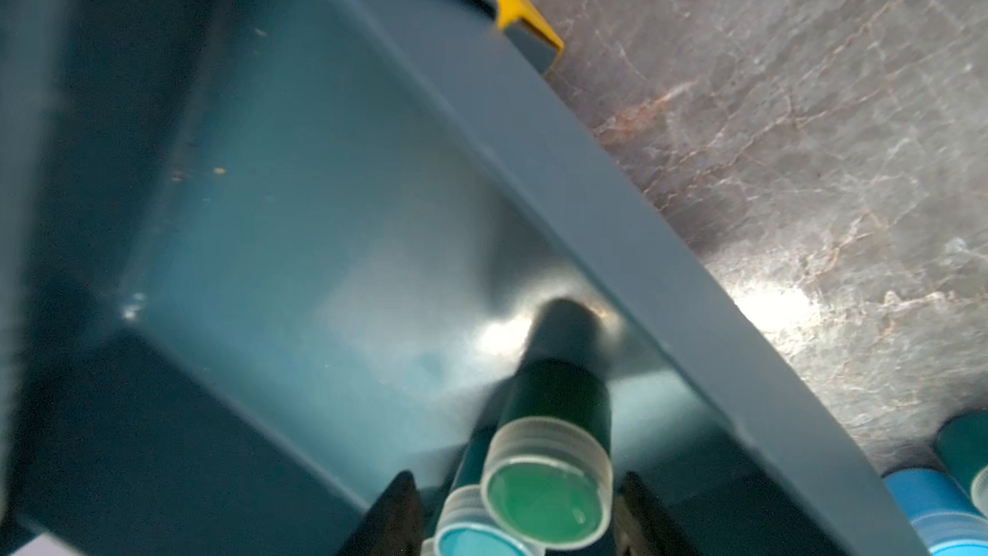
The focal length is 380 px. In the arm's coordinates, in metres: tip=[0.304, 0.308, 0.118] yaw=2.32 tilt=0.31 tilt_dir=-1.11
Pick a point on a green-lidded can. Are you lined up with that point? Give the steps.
Green-lidded can: at (548, 502)
Spot straight below the gripper: (519, 484)
Error right in the image ≈ 0.007 m
Error up in the image ≈ -0.004 m
Image right, in the arm's axes = (cos(yaw), sin(yaw)) = (cos(2.32), sin(2.32)) = (-0.681, 0.732)
Image up, in the arm's axes = (-sin(yaw), cos(yaw)) = (-0.732, -0.681)
Move = error right × image right + error up × image up = 0.007 × (-0.681, 0.732) + (-0.004) × (-0.732, -0.681) = (-0.002, 0.008) m
Target = tip + move = (0.304, 0.308) + (-0.002, 0.008) = (0.302, 0.316) m
Length of the move = √((-0.002)² + 0.008²) = 0.008 m
Lined up (within 0.02 m)? 0.008 < 0.02, so yes
